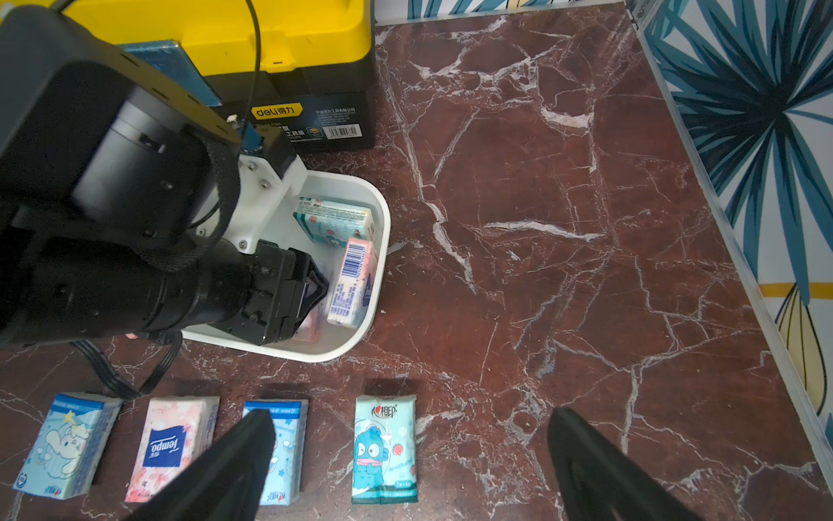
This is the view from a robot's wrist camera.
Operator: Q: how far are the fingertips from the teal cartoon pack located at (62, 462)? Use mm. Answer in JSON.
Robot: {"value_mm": 366}
